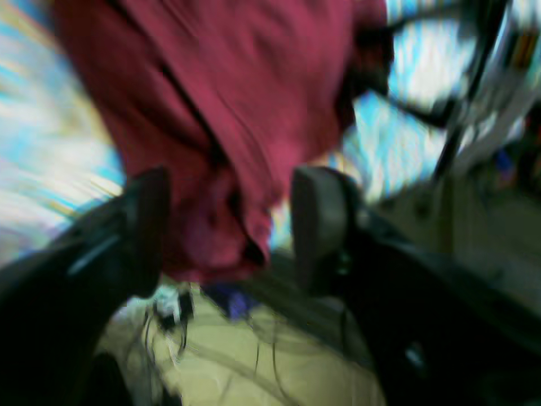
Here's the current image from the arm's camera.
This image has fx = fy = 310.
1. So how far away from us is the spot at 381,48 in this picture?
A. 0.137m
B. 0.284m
B
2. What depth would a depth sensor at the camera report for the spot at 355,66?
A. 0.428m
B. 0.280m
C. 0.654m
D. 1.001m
B
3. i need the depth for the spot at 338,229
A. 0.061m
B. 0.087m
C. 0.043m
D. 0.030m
B
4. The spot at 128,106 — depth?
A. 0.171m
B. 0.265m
A
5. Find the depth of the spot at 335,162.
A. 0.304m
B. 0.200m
A
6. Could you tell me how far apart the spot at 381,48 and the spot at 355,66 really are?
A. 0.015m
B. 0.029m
B
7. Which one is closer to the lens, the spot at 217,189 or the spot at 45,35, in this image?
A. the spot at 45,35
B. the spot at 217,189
A
